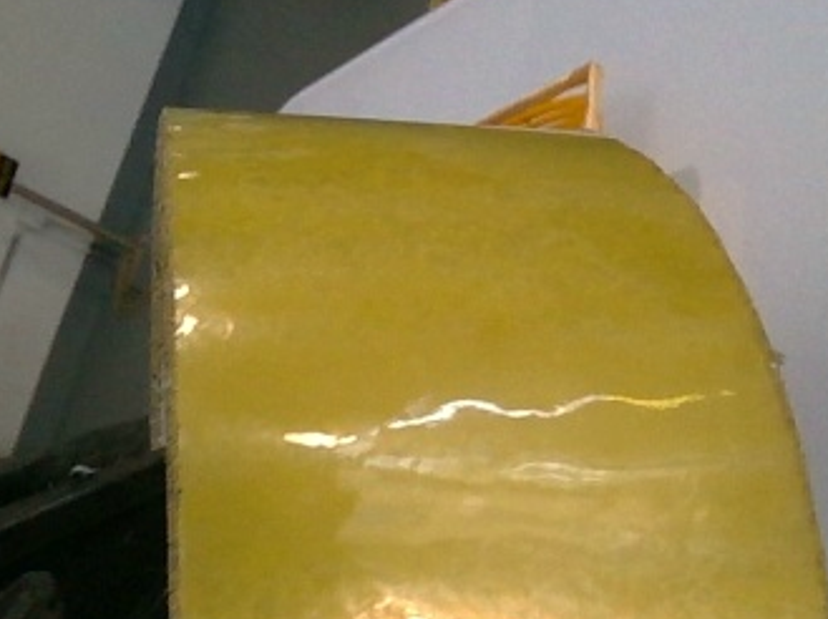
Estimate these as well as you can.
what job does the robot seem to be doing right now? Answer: maybe handling a roll of tape, but it's hard to tell
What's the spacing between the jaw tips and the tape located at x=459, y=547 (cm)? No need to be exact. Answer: 2 centimeters
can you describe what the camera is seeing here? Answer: a big roll of shiny, yellowish clear tape fills most of the view, with bright light reflecting off its surface. behind it there's a plain pale surface with a bit of an orange, wood-edged object poking out. the left side is darker, with a dark object in the lower corner and a thin stick-like thing above it.
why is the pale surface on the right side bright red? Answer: it isn't red, it's a pale greyish white
